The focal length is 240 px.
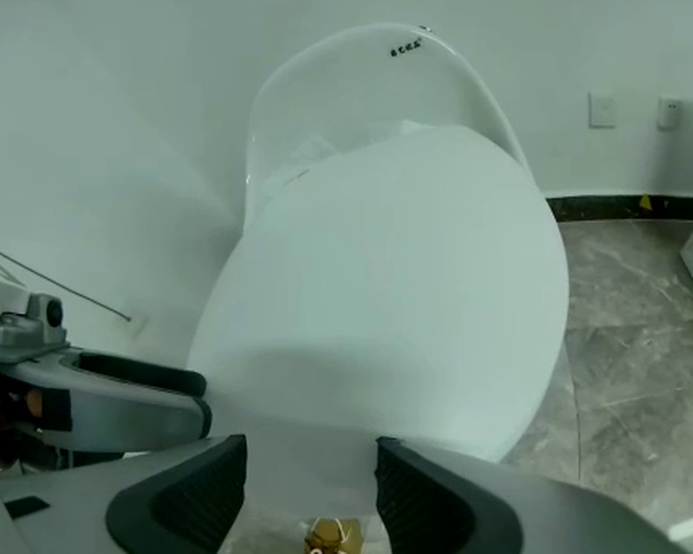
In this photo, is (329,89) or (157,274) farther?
(157,274)

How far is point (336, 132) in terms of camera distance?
1.269 ft

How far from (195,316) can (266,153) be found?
1.996 ft

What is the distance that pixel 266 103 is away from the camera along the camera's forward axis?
37.3 cm

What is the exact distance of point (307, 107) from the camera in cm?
37.1

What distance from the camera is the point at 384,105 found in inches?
13.58

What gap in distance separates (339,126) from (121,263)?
2.248ft

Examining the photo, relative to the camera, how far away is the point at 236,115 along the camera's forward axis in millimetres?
661

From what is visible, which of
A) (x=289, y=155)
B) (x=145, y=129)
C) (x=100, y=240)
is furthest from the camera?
(x=145, y=129)

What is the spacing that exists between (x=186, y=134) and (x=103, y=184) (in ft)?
1.14

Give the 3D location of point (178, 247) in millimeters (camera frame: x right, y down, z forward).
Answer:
(-564, -116, 713)

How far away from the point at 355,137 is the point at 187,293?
0.70 metres

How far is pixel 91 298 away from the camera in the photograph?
0.45 metres

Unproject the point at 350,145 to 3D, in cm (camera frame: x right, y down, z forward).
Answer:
(1.1, -22.0, 39.3)

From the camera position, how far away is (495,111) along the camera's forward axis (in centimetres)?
26.1

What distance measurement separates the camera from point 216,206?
88.1cm

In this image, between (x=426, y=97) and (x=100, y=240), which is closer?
(x=426, y=97)

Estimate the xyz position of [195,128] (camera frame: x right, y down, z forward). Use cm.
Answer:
(-50.2, -54.2, 70.2)

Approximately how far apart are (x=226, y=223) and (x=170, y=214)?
24.1cm

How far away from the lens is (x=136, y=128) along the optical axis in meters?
0.60

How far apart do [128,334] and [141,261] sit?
8.90 inches

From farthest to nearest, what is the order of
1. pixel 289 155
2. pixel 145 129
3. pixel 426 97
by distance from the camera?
pixel 145 129
pixel 289 155
pixel 426 97

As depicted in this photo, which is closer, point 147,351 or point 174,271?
point 147,351
